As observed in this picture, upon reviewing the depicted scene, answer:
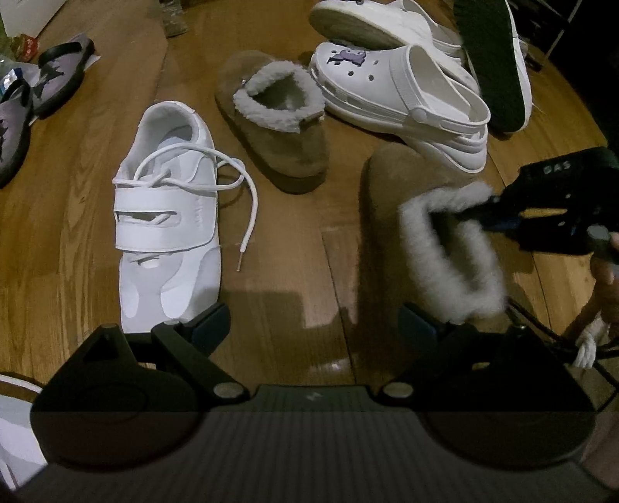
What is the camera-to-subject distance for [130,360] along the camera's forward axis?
0.071 metres

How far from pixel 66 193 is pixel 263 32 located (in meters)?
0.456

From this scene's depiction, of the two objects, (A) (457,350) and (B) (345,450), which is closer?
(B) (345,450)

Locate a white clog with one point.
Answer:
(402,100)

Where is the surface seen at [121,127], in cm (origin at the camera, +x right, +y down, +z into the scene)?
(-29.7, -18.9, 34.9)

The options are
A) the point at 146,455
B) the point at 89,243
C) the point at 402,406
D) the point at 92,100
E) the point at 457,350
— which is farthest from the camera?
the point at 92,100

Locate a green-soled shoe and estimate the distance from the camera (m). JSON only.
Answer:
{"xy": [491, 58], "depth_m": 0.273}

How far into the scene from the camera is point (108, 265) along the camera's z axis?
0.278 meters

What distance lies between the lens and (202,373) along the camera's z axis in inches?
2.72

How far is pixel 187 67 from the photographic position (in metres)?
0.399

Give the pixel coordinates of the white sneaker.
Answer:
(166, 232)

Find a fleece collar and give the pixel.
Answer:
[420, 242]

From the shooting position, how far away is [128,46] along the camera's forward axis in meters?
0.433

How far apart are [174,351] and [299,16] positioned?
669mm

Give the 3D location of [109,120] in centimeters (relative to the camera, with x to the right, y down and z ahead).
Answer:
(-33.3, -21.2, 35.4)

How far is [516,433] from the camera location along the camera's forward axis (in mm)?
40

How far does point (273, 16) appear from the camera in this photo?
0.471 m

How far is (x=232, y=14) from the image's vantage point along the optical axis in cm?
47.6

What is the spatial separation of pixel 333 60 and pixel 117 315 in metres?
0.381

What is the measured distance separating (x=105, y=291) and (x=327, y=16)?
429mm

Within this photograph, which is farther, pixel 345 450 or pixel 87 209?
pixel 87 209

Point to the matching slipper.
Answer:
(270,128)
